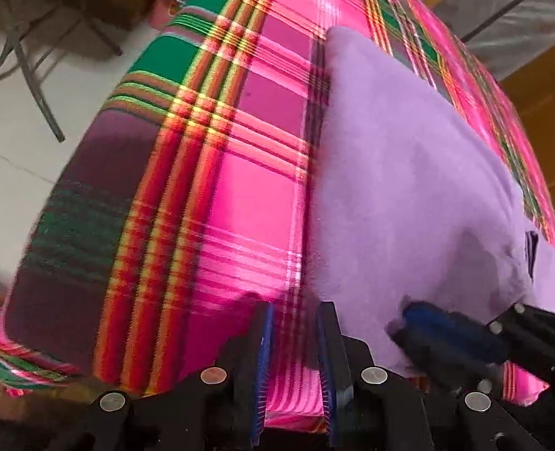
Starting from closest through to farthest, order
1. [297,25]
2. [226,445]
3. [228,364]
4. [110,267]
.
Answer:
[226,445]
[228,364]
[110,267]
[297,25]

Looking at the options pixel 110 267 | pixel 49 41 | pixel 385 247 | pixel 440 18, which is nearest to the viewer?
pixel 110 267

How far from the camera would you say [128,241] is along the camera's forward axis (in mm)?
113

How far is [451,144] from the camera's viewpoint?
0.216 metres

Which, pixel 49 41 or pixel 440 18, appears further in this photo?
pixel 440 18

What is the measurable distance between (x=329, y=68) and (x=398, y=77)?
0.061 meters

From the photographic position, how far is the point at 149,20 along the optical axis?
1.017m

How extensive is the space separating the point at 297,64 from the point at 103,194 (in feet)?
0.506

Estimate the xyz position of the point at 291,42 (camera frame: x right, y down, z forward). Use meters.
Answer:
(0.008, -0.130, 0.213)

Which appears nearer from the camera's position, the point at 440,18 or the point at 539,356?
the point at 539,356

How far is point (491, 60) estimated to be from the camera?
1.530m

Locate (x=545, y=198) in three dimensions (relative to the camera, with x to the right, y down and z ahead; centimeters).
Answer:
(54.6, -5.5, 52.0)

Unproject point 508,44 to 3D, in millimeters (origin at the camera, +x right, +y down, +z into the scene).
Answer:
(1332, -1070, 1393)

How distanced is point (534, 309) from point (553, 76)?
1.923 m

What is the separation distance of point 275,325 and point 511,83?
2154 mm

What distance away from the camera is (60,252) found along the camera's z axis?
0.325ft

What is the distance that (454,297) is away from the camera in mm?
172

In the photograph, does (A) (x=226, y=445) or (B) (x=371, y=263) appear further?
(B) (x=371, y=263)

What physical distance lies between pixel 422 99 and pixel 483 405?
0.692ft

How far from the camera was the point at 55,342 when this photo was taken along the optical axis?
89 mm

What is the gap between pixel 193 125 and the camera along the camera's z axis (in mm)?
145

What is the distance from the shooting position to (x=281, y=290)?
0.138 metres

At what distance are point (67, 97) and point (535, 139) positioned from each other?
1.945m
